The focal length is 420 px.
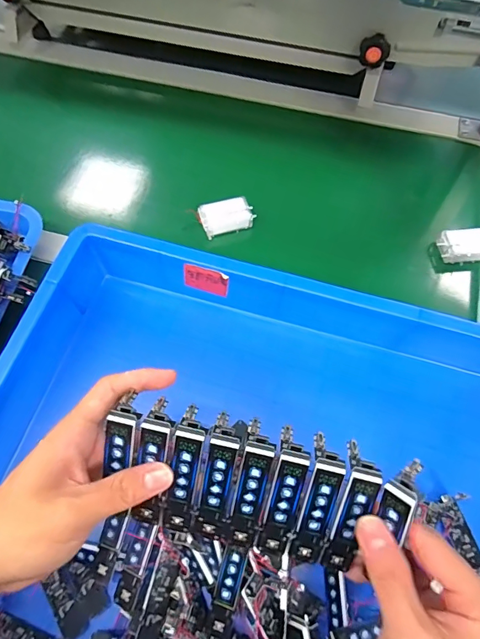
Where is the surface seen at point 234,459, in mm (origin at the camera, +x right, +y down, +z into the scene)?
(-3, 81, 242)

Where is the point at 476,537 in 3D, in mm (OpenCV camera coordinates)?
(197, 182, 349)

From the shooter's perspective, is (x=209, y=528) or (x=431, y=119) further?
(x=431, y=119)

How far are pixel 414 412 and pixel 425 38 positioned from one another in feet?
1.486

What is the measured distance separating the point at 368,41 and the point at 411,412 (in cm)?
45.5

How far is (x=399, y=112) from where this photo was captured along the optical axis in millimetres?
582

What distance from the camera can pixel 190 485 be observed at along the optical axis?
0.822 feet

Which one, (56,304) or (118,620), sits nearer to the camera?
(118,620)

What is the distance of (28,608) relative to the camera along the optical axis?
33.0 cm

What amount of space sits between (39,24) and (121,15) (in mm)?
127

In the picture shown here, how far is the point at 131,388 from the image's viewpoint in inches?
10.61

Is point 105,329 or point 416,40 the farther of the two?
point 416,40

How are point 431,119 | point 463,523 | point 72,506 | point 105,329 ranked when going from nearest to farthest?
point 72,506
point 463,523
point 105,329
point 431,119

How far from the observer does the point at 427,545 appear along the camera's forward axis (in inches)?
8.73

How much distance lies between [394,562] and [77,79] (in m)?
0.874

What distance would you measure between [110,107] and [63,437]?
788 mm

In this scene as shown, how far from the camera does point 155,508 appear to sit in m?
0.266

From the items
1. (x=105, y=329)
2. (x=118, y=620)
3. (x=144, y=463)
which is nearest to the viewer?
(x=144, y=463)

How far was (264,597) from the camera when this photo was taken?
0.308 metres

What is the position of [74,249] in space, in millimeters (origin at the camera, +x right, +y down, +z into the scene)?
(-158, -67, 398)

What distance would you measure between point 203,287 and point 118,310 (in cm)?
10.6

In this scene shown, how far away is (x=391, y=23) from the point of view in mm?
513

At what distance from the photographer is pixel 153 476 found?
24.1cm
